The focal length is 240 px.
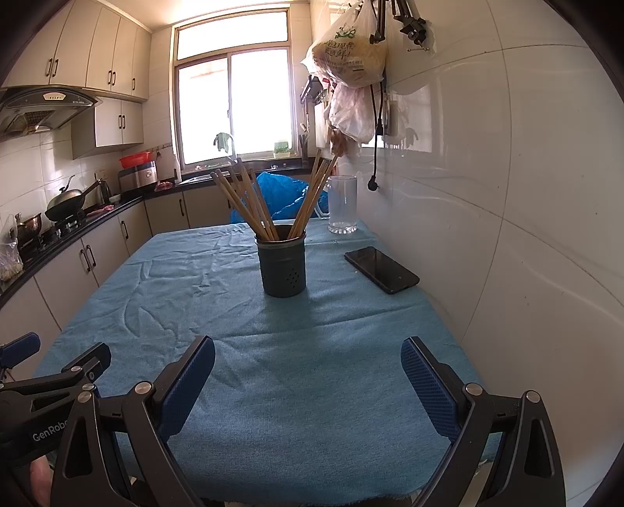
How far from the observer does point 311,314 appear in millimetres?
352

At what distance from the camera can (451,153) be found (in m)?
0.39

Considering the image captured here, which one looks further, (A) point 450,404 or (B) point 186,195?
(B) point 186,195

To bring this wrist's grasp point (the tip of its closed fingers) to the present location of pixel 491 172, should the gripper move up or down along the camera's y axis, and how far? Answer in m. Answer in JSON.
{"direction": "up", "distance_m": 0.202}

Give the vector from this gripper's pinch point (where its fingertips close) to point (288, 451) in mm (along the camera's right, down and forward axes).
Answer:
(-18, 128, 43)

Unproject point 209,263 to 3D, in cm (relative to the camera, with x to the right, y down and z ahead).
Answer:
(-22.0, -1.4, 50.7)

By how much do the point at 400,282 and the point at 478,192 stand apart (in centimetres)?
22.8

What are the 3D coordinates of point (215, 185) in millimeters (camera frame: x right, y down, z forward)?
(-644, -595, 1512)

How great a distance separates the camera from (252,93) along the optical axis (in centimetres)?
171.2

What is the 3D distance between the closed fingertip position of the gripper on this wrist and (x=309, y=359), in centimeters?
16.3

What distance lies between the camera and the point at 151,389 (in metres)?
0.06

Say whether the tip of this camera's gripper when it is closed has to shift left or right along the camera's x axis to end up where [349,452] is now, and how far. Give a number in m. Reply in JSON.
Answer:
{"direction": "right", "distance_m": 0.037}

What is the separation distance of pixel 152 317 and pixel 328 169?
383mm

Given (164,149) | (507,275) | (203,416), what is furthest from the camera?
(164,149)

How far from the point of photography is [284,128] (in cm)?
191.9

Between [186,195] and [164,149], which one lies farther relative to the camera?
[164,149]

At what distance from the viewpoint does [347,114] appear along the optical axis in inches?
28.51

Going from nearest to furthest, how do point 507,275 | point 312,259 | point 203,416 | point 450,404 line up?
point 450,404
point 203,416
point 507,275
point 312,259

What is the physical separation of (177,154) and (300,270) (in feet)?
7.30

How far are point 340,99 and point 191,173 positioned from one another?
1713 millimetres

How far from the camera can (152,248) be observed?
0.61m

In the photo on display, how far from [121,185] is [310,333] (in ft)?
6.33

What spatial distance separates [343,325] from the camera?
32.7 centimetres

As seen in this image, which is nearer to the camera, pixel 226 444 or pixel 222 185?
pixel 226 444

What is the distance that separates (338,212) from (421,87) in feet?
1.35

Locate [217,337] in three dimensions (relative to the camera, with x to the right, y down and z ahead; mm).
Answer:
(-127, 95, 309)

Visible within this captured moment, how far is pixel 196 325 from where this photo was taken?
32.9 centimetres
